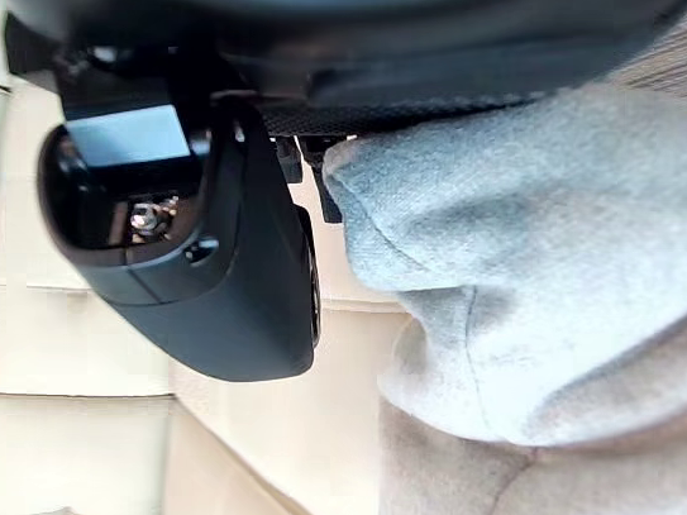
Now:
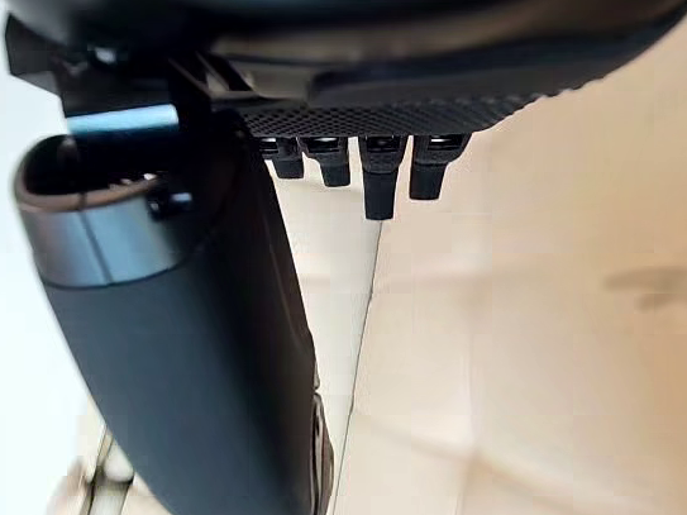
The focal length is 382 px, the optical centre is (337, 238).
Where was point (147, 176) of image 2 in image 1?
on the gripper
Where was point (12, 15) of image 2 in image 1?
on the gripper
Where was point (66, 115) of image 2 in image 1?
on the gripper
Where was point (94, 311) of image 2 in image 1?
on the gripper
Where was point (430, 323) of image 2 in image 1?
hidden
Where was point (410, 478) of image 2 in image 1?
hidden
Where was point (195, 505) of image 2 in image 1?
on the gripper
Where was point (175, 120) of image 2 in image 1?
on the gripper
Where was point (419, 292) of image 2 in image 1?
hidden
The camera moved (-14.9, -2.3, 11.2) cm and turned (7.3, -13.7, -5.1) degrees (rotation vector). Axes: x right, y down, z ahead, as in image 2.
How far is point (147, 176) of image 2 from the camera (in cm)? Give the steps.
Same point in image 1: it moves with the camera, so can't triangulate
Estimated depth ≈ 4.9 cm
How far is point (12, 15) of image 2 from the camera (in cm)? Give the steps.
Same point in image 1: it moves with the camera, so can't triangulate
Estimated depth ≈ 5.0 cm
